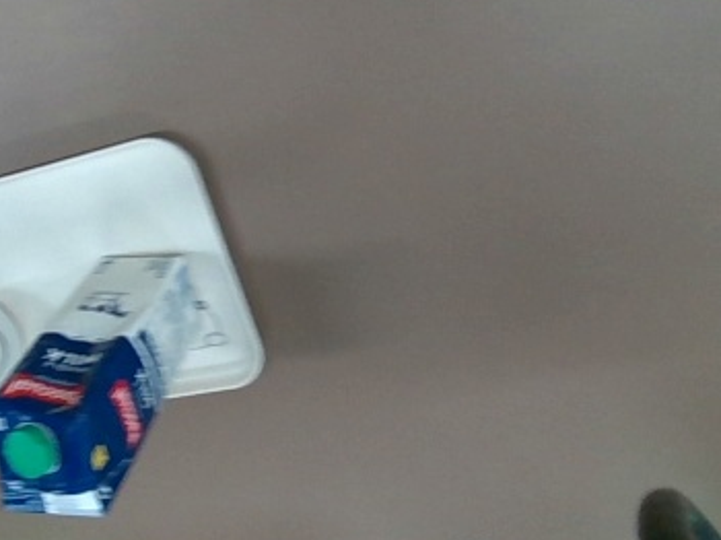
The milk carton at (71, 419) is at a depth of 465 millimeters.
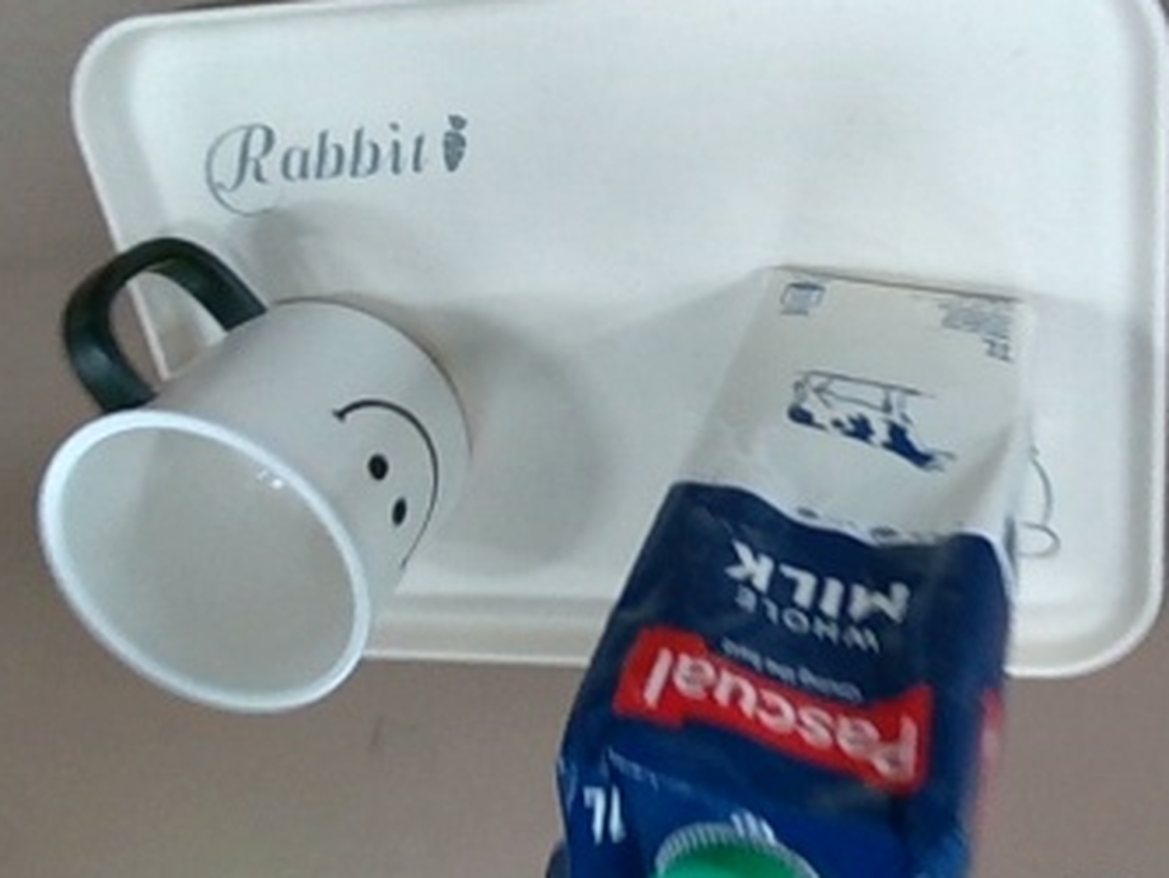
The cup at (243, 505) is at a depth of 399 millimeters.
